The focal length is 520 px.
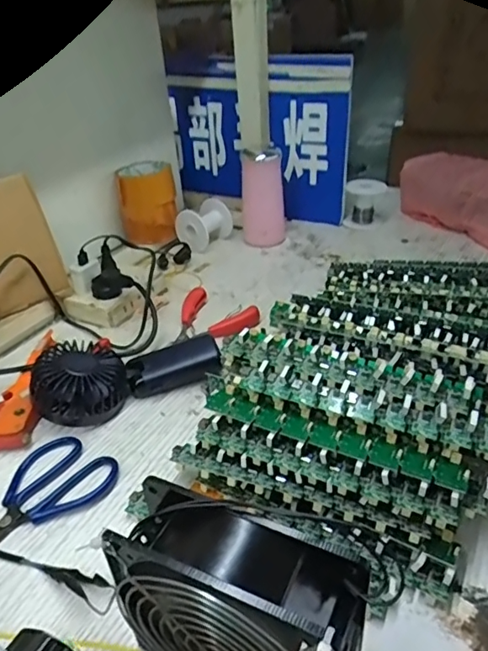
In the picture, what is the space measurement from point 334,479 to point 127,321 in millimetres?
349

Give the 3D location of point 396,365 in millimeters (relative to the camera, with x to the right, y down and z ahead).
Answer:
(120, 31, 408)

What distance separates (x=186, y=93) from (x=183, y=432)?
58.1cm

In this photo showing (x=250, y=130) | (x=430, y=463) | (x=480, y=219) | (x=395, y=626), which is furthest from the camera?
(x=250, y=130)

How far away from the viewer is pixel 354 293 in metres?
0.518

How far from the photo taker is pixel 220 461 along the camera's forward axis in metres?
0.395

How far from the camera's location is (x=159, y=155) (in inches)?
32.71

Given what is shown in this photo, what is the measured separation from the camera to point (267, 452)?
38.8cm

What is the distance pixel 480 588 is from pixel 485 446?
0.090m

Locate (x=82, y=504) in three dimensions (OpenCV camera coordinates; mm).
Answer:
(-126, 140, 404)

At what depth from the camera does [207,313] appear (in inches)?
24.90

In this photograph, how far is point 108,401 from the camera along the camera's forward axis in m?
0.470

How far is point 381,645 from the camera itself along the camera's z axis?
308 millimetres

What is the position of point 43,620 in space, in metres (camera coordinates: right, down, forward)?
(-0.130, 0.191, 0.335)

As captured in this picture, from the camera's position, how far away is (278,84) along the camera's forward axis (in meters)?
0.739

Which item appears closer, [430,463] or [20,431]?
[430,463]

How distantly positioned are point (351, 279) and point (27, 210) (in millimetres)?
361

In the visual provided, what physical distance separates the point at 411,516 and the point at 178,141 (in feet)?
2.328

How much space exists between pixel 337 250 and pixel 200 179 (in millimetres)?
298

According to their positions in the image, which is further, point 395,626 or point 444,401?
point 444,401

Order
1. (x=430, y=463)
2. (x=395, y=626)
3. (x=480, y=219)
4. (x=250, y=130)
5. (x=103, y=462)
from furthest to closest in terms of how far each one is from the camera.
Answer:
1. (x=250, y=130)
2. (x=480, y=219)
3. (x=103, y=462)
4. (x=430, y=463)
5. (x=395, y=626)

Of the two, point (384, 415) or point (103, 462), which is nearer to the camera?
point (384, 415)

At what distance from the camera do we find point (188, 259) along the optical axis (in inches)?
28.92
